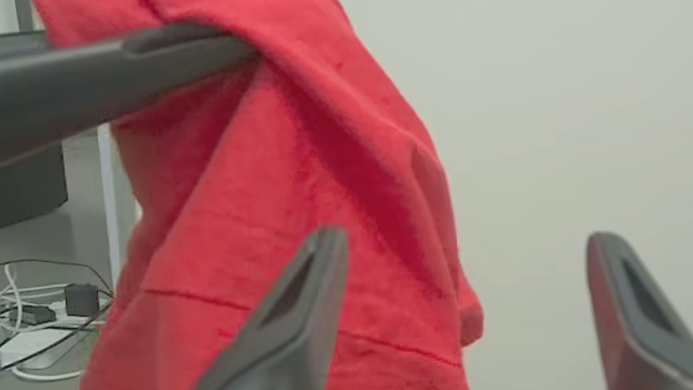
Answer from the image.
**Question:** Depth-wise, how much farther is the point at (544,57) than the point at (318,266) in mm?
**Answer:** 482 mm

**Question:** Can you tell how far the point at (574,194) is from the camera in mm?
**Answer:** 587 mm

**Question:** Has the point at (405,338) got more than 200 mm of space between it and the camera?
**Answer:** No

**Question:** Depth reading at the point at (558,45) in mm?
**Answer:** 566 mm

**Question:** I wonder if the point at (352,90) is further away from the camera than the point at (439,40).
**Answer:** No

